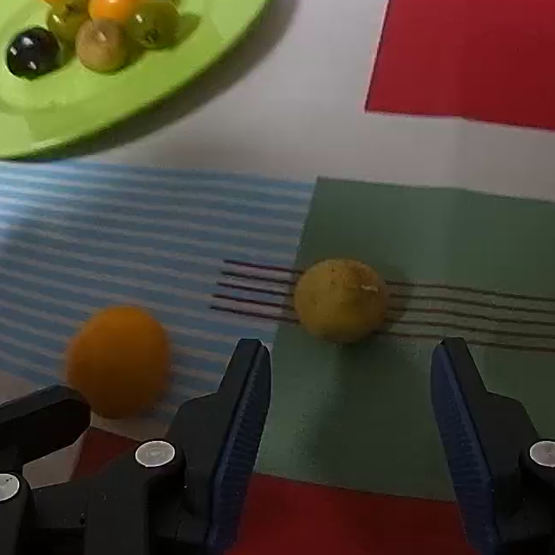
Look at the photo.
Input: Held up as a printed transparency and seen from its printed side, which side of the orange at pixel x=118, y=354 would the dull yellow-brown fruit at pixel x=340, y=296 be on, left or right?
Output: right
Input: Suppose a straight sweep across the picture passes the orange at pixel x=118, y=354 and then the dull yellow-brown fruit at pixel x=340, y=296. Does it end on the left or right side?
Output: right
